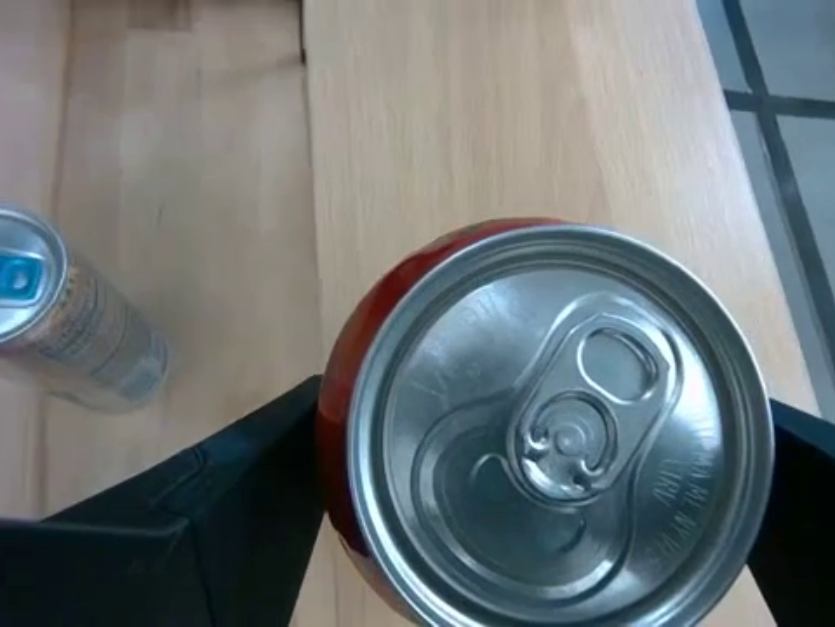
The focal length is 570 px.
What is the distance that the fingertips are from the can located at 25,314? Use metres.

0.178 m.

